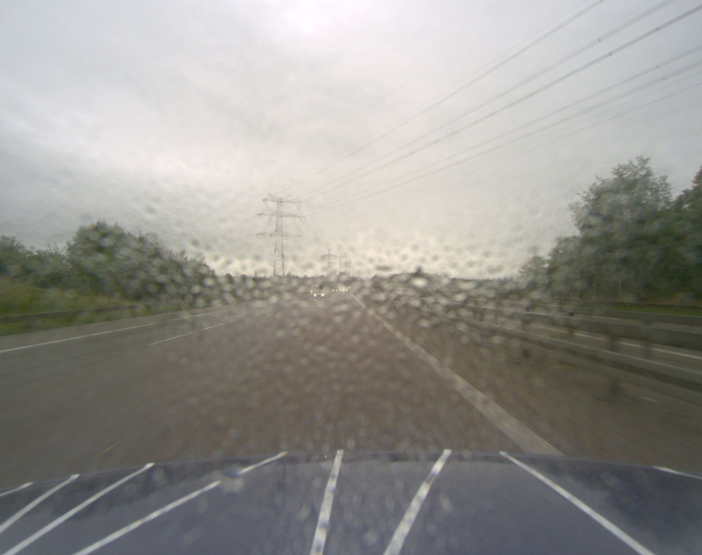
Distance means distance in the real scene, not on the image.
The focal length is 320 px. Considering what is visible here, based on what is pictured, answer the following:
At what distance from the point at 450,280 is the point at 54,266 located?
70128 millimetres

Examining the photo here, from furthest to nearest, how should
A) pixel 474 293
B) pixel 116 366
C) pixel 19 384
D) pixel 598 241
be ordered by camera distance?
pixel 474 293 > pixel 598 241 > pixel 116 366 > pixel 19 384

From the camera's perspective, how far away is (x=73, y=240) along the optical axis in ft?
111

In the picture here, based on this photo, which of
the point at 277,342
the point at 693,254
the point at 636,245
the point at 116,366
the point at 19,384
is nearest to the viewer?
the point at 19,384

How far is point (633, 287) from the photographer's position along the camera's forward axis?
32.1 metres

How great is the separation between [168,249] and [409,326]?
33.6 metres

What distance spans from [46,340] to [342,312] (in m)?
14.7

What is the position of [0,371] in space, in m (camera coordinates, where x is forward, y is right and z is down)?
(6.85, -7.99, 2.14)

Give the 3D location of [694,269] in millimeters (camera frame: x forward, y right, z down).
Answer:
(26866, 27861, -527)

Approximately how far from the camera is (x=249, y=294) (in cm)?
5107

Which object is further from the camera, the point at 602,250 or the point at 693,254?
the point at 602,250

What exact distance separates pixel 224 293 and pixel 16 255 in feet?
62.9

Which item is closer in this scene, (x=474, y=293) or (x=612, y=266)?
(x=612, y=266)

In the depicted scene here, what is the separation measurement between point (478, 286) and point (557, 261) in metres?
17.6

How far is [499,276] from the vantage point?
52.5 metres

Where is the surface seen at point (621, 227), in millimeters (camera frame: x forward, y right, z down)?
(32136, 26255, -4729)

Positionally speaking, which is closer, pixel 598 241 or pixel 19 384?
pixel 19 384

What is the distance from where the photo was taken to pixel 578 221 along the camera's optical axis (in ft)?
125

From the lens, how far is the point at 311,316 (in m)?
19.0

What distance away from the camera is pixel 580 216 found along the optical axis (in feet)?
118

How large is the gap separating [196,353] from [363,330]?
6027mm

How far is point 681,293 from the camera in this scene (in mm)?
28195

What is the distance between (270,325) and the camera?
14670mm
